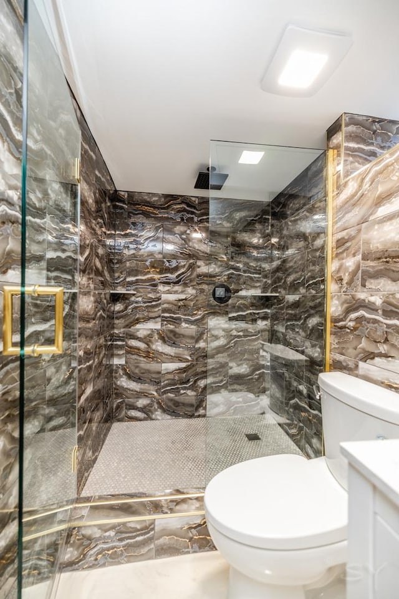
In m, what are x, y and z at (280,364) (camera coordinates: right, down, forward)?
(0.62, 0.50, 2.08)

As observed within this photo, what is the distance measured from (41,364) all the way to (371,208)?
155cm

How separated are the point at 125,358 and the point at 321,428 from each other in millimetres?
1687

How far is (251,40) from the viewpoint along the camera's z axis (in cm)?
105

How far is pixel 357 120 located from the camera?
145cm

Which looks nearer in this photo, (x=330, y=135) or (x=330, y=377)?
(x=330, y=377)

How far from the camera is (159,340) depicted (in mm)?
2549

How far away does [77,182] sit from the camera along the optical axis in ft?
4.37

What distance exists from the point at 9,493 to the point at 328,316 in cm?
162

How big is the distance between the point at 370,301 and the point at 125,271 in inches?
77.2

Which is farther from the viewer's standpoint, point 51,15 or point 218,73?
point 218,73

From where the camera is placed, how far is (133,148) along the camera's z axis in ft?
5.96

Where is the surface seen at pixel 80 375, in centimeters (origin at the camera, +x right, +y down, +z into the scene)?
(-66, 42, 151)

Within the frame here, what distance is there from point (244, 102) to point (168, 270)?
1.49 metres

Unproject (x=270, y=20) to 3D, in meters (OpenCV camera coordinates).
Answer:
(0.26, -1.01, 0.98)

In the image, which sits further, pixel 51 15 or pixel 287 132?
pixel 287 132

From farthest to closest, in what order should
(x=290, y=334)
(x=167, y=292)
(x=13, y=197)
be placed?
(x=167, y=292) → (x=290, y=334) → (x=13, y=197)

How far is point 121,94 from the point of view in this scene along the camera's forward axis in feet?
4.37

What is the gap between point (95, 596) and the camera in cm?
112

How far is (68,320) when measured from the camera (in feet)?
3.92

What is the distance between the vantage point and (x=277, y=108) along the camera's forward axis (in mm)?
1402

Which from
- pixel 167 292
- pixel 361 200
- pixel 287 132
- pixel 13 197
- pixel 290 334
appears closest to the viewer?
pixel 13 197

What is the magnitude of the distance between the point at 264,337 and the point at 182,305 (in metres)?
0.84
